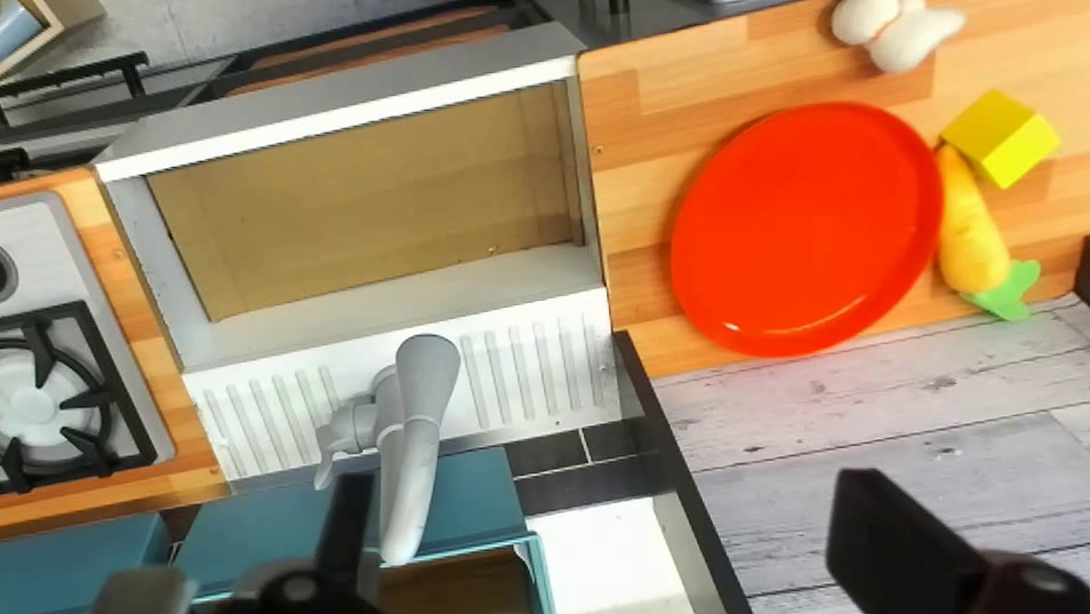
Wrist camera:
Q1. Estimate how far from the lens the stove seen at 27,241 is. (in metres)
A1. 0.614 m

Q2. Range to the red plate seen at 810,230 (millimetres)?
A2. 589 mm

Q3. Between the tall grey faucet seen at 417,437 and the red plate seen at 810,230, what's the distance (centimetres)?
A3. 31.3 cm

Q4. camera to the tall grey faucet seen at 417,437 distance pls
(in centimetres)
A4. 59.6 cm

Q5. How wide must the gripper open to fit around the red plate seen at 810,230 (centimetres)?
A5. 18.5 cm

